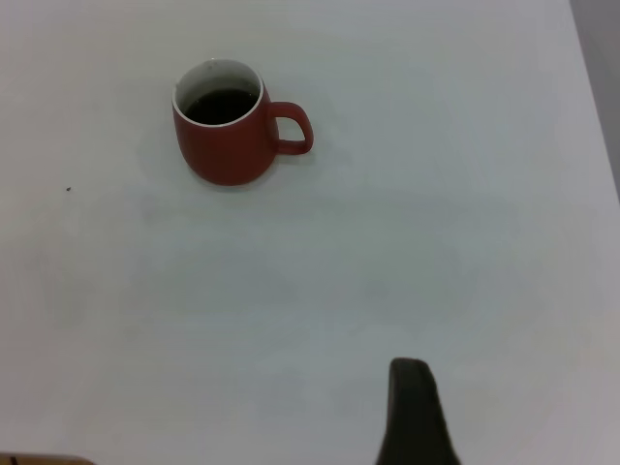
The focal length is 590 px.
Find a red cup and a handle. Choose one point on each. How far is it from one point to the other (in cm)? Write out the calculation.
Red cup: pixel (229, 154), depth ≈ 53.0 cm
Handle: pixel (278, 108), depth ≈ 53.9 cm
Offset across the image ≈ 6.2 cm
Depth offset = 53.9 - 53.0 = 0.9 cm
Distance = √(offset across the image² + depth offset²) = √(6.2² + 0.9²) = 6.3 cm
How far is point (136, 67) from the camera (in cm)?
65.7
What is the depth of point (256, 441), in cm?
46.0
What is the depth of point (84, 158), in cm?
59.8
